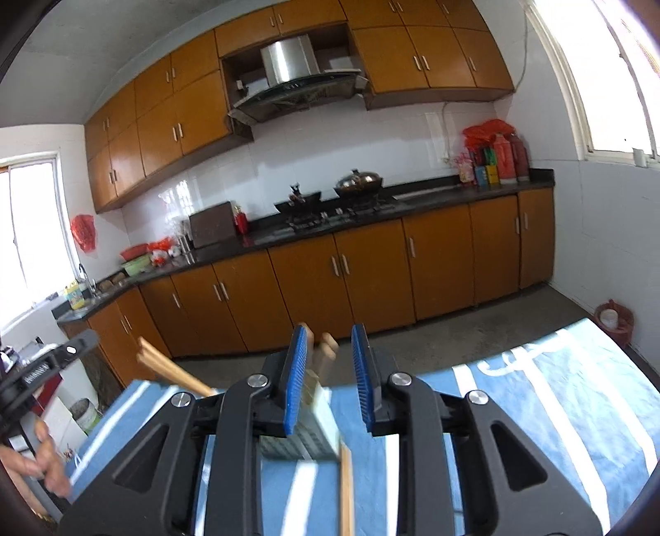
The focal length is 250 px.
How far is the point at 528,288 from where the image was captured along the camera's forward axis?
1464mm

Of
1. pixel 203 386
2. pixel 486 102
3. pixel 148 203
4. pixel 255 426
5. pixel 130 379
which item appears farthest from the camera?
pixel 148 203

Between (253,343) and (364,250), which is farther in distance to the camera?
(253,343)

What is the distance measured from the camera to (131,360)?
1.275m

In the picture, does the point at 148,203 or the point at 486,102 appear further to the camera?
the point at 148,203

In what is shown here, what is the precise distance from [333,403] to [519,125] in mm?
2065

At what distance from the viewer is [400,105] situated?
154.6cm

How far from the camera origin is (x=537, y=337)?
1.039 metres

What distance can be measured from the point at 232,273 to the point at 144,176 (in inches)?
42.46

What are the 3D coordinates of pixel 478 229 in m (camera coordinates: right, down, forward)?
(0.846, -0.219, 1.268)

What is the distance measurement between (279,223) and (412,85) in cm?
133.2

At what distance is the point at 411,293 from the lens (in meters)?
1.425

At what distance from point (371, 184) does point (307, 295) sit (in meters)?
0.736

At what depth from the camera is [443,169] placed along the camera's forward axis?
5.504 ft

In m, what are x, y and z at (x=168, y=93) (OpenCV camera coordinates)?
(-1.155, -1.248, 1.228)

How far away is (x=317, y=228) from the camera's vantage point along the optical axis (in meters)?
1.358

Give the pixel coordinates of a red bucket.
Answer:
(614, 321)

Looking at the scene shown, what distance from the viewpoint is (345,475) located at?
0.849ft
